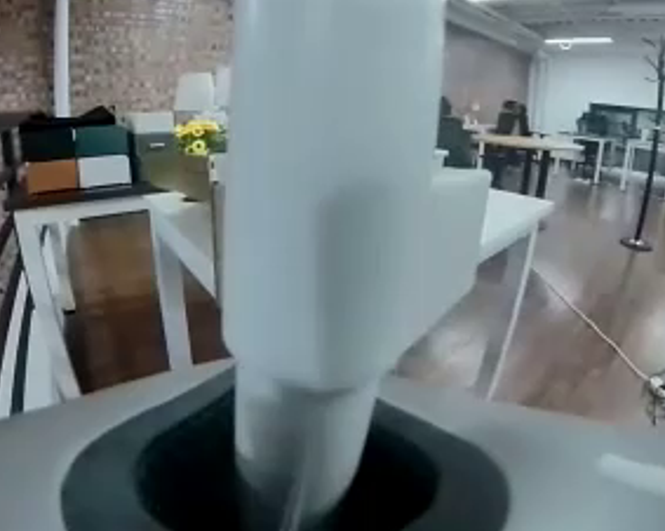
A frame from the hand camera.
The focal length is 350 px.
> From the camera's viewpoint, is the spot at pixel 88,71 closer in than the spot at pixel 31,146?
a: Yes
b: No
b
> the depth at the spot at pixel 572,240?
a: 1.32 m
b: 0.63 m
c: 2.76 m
c
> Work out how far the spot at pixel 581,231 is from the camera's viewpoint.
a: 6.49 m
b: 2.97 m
b
